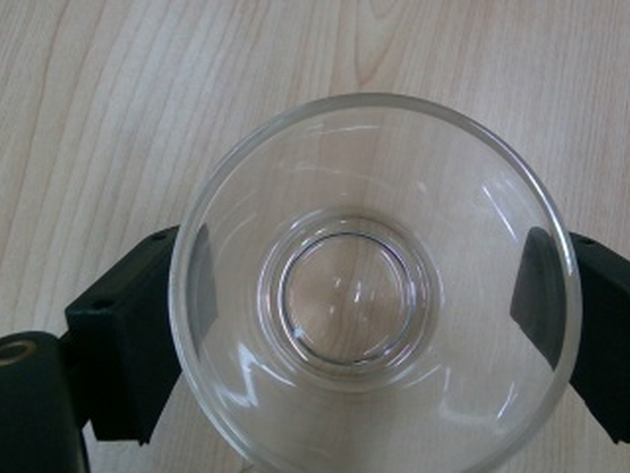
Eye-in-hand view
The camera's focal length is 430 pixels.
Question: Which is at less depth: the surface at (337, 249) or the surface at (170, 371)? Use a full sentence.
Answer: Of the surface at (337, 249) and the surface at (170, 371), the one in front from the camera's view is the surface at (170, 371).

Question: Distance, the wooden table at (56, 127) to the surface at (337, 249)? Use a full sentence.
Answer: Going straight from the wooden table at (56, 127) to the surface at (337, 249) covers 121 mm.

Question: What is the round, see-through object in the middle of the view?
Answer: A clear glass bowl or cup

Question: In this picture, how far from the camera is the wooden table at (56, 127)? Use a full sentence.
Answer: The depth of the wooden table at (56, 127) is 170 mm.

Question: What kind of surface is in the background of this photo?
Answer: It is a light surface with a wood grain pattern.

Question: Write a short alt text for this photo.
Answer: A clear, round glass container seen from above between two black gripper fingers.

